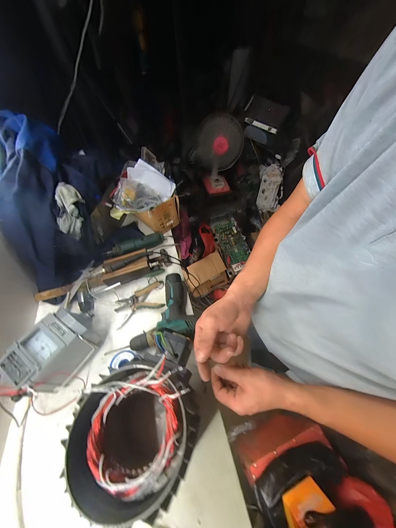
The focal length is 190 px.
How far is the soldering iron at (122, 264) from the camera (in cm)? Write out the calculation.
Edges: (93, 274), (151, 252)
True size across the view ≈ 19.5 cm
Size in the image = √((151 − 93)² + (274 − 252)²) = 62 px
Distance from the camera = focal length × true size / size in the image = 190 × 19.5 / 62 = 59.8 cm
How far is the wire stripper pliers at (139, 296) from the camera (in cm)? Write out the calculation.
Edges: (114, 310), (164, 305)
True size across the view ≈ 15.7 cm
Size in the image = √((164 − 114)² + (310 − 305)²) = 50 px
Distance from the camera = focal length × true size / size in the image = 190 × 15.7 / 50 = 59.7 cm
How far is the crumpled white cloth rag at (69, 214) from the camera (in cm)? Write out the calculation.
Edges: (70, 184), (68, 234)
True size across the view ≈ 14.3 cm
Size in the image = √((70 − 68)² + (234 − 184)²) = 50 px
Distance from the camera = focal length × true size / size in the image = 190 × 14.3 / 50 = 54.3 cm
